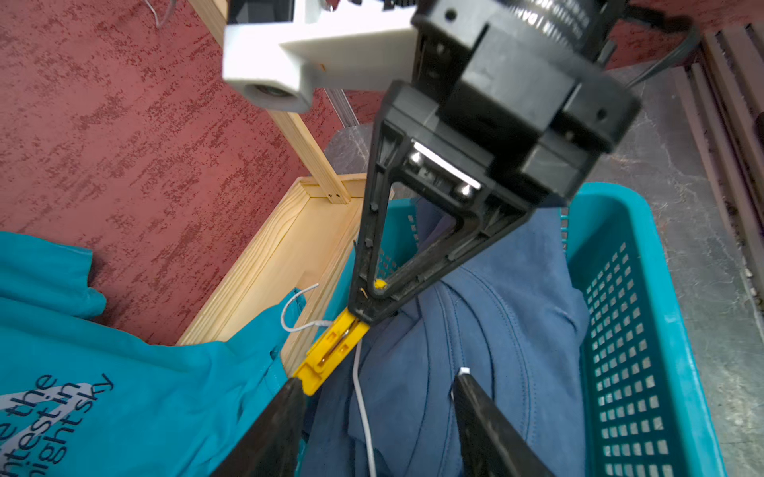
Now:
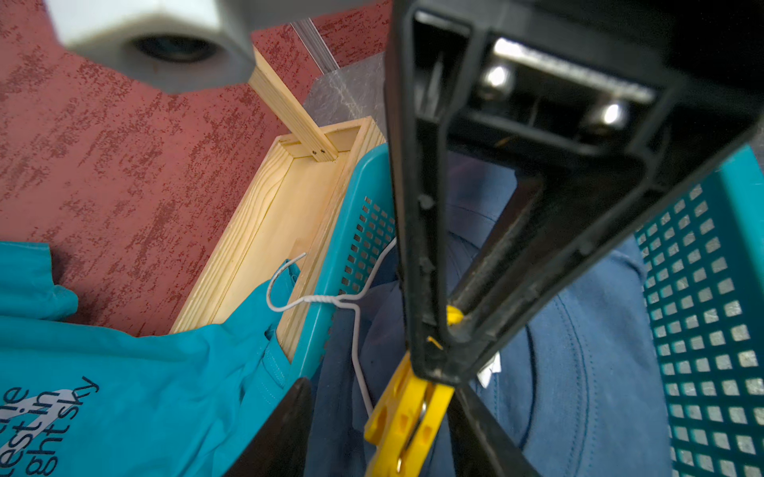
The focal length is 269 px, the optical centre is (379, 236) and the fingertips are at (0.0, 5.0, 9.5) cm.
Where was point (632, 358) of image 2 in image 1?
[564, 389]
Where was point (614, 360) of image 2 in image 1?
[551, 389]
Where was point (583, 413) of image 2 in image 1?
[525, 426]
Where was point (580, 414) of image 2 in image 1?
[523, 427]
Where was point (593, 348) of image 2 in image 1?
[537, 379]
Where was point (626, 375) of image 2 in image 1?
[558, 401]
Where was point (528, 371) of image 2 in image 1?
[489, 392]
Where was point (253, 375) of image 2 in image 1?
[254, 392]
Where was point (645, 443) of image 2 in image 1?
[566, 451]
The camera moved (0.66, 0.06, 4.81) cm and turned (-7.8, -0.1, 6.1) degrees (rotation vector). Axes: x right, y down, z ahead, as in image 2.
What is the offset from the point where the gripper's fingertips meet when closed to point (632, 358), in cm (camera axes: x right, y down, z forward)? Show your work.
In image 1: (564, 389)
Lens distortion: small
With the camera's turn undone = (564, 389) rotated by (7.8, 0.1, -6.1) degrees = (566, 325)
Parallax in x = 566 - 632 = -66 px
Pixels from centre = 566 - 379 = 187 px
Depth = (focal length × move right - pixels from centre × move ahead) / parallax = (269 × 0.66 - 187 × 4.81) / (-66) = (177.54 - 899.47) / (-66) = -721.93 / (-66) = 10.9 cm
Right of the camera ≈ 10.3 cm
Down from the camera ≈ 4.6 cm
From the fingertips = (right, down, depth) - fingertips = (10.3, 4.6, 10.9) - (0.0, 5.0, 9.5) = (10.3, -0.4, 1.4) cm
Is that point where the fingertips would close? no
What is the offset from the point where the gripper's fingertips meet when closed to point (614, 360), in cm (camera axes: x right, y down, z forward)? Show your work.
In image 1: (551, 389)
Lens distortion: small
With the camera's turn undone = (551, 389) rotated by (7.8, 0.1, -6.1) degrees = (554, 326)
Parallax in x = 554 - 614 = -60 px
Pixels from centre = 554 - 379 = 175 px
Depth = (focal length × move right - pixels from centre × move ahead) / parallax = (269 × 0.66 - 175 × 4.81) / (-60) = (177.54 - 841.75) / (-60) = -664.21 / (-60) = 11.1 cm
Right of the camera ≈ 9.8 cm
Down from the camera ≈ 4.8 cm
From the fingertips = (right, down, depth) - fingertips = (9.8, 4.8, 11.1) - (0.0, 5.0, 9.5) = (9.8, -0.2, 1.6) cm
Is that point where the fingertips would close? no
